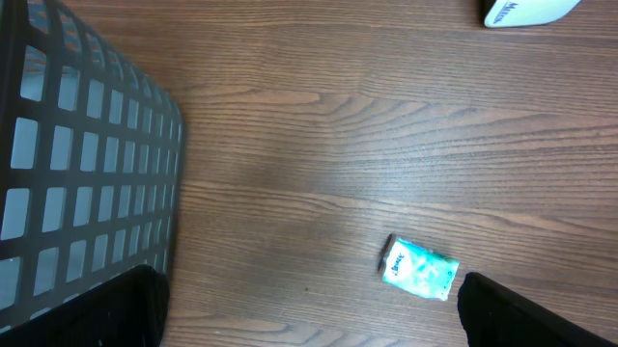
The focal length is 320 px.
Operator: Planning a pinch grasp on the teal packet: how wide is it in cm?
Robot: approx. 4.9 centimeters
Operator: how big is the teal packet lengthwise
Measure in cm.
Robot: approx. 7.7 centimeters
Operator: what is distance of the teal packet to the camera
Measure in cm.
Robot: approx. 34.2 centimeters
